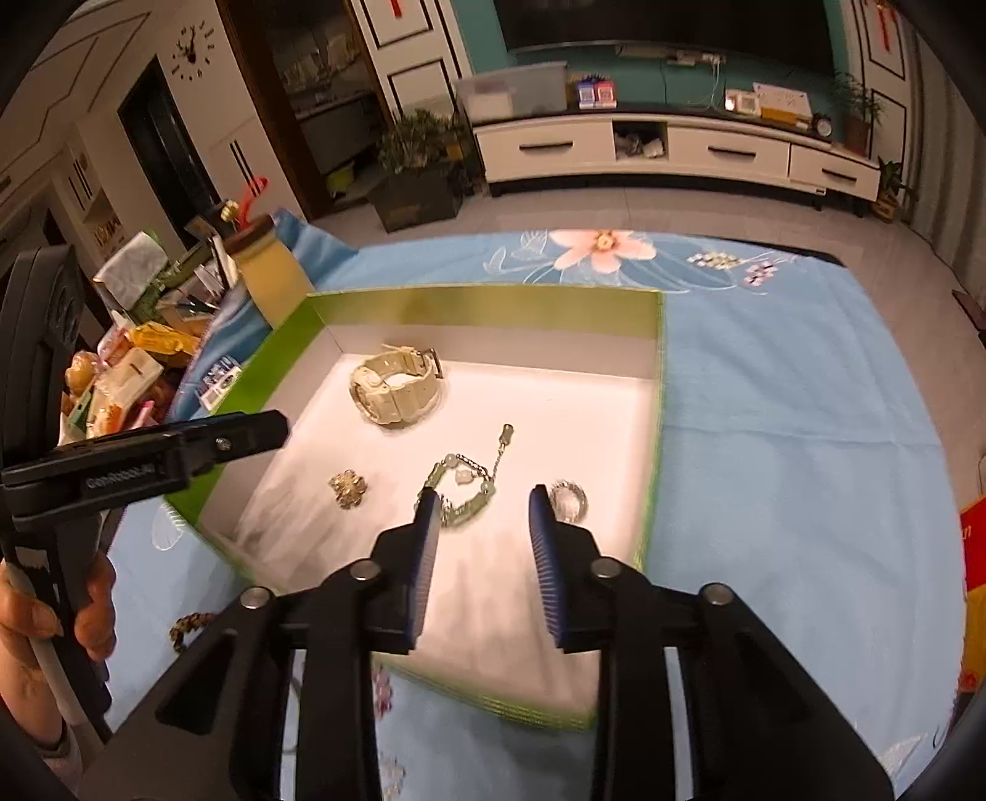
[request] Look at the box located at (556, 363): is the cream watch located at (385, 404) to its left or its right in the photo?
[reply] left
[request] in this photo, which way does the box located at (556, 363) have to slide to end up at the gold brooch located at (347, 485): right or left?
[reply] left
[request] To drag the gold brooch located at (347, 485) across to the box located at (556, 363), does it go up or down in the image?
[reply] up
